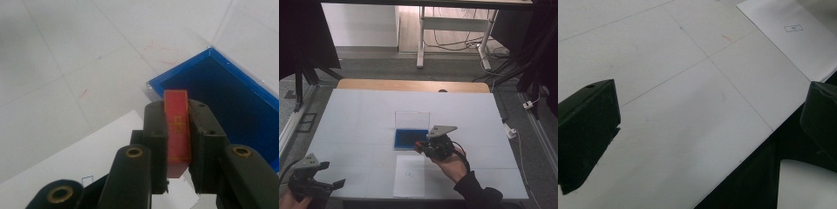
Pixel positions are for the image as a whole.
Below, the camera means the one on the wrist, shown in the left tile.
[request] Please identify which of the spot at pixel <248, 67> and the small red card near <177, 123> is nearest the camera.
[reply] the small red card near <177, 123>
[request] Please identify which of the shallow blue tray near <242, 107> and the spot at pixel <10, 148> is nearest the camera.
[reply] the shallow blue tray near <242, 107>
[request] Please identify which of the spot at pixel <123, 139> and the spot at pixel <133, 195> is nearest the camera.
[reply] the spot at pixel <133, 195>
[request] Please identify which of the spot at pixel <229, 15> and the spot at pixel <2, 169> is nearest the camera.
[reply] the spot at pixel <2, 169>
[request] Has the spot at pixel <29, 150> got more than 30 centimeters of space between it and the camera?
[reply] nope
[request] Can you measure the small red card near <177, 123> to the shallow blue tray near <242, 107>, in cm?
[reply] approximately 12.0 centimeters
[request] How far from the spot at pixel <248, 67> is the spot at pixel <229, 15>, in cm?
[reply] approximately 9.7 centimeters
